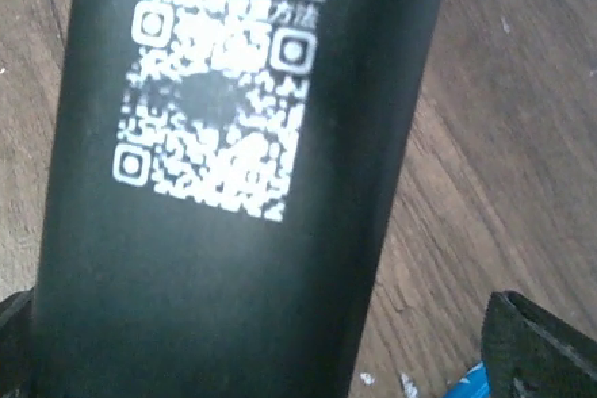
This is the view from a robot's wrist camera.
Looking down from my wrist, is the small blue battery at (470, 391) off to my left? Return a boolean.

False

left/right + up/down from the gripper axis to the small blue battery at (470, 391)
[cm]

right by 6.8, then down by 9.7

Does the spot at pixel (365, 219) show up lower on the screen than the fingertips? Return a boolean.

False

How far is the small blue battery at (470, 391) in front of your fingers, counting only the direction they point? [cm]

6.5

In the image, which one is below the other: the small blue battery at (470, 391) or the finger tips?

The small blue battery at (470, 391)

